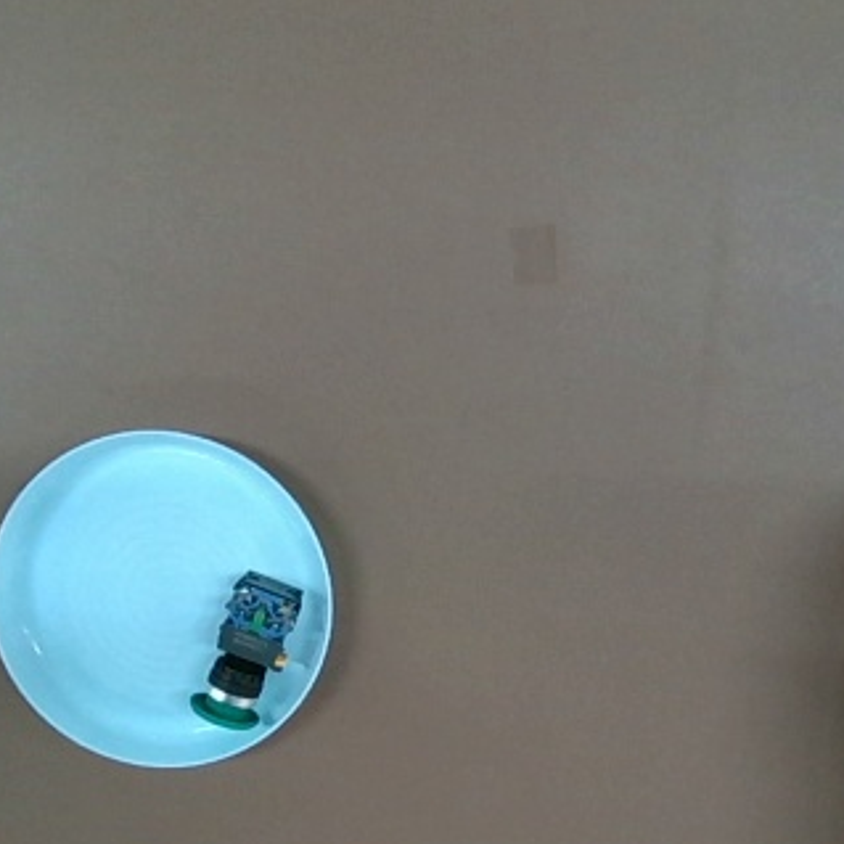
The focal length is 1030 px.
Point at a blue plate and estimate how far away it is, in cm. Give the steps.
Location: (125, 543)
Edges: (160, 432), (160, 765)
Span in pixels = 765 - 432 = 333 px
Physical span ~ 18.1 cm
Depth = focal length * physical span / span in pixels = 1030 * 18.1 / 333 = 56.0 cm
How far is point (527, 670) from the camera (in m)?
0.561
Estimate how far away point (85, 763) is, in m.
0.574
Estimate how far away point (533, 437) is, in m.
0.541
